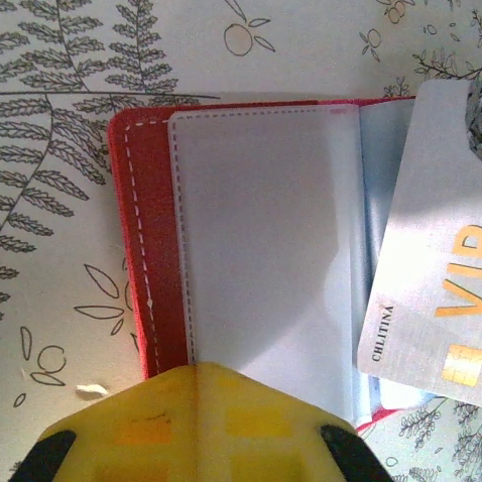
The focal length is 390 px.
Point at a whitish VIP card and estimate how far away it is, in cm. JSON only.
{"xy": [436, 328], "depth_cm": 10.4}
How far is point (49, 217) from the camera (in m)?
0.080
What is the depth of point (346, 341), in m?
0.113
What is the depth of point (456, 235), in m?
0.100
